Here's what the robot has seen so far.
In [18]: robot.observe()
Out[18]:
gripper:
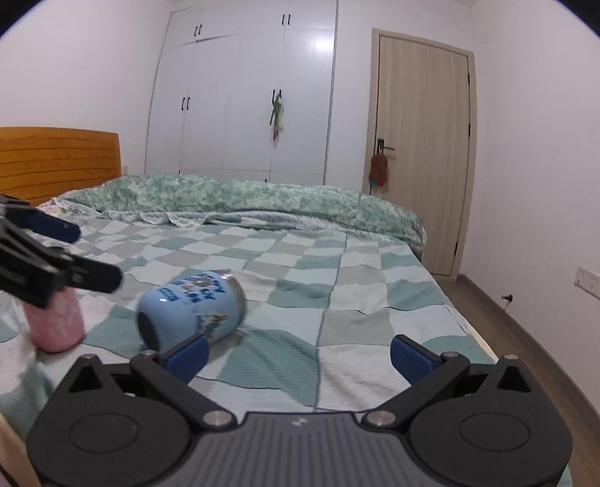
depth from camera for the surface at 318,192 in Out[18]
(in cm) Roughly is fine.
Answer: About 105 cm
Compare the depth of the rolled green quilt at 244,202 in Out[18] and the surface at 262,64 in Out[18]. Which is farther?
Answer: The surface at 262,64 in Out[18]
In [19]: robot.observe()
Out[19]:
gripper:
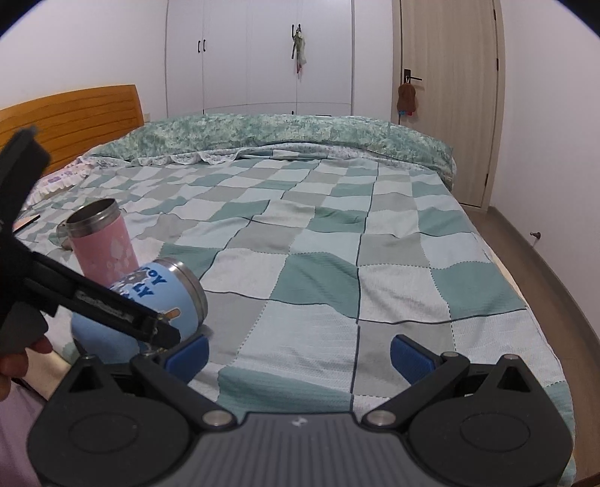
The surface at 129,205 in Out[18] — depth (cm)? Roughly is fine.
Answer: About 111 cm
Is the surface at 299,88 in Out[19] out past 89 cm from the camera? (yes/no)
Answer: Yes
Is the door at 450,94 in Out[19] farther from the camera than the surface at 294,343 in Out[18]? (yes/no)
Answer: Yes
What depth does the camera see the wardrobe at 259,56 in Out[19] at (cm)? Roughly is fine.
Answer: About 175 cm
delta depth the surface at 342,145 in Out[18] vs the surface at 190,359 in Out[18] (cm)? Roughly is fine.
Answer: About 190 cm
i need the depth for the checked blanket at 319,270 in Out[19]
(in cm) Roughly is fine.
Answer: About 35 cm
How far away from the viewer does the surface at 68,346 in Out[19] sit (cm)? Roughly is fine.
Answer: About 22 cm
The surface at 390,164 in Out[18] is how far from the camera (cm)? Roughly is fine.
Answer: About 200 cm
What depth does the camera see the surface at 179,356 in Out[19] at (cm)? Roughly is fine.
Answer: About 10 cm
